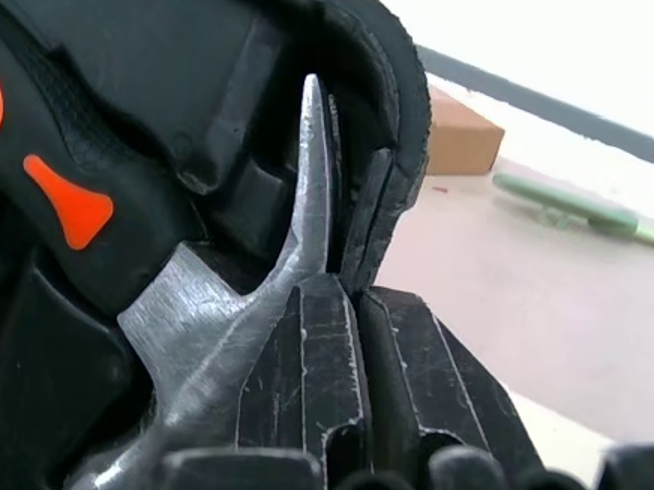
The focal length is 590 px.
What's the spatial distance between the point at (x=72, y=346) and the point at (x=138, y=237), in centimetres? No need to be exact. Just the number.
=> 3
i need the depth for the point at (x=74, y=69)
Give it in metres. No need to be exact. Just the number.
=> 0.13
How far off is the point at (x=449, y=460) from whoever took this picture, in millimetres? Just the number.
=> 64
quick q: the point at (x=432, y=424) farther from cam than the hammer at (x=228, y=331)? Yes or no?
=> no
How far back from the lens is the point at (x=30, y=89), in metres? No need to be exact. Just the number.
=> 0.13
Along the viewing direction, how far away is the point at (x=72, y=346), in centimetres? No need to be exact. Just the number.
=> 13
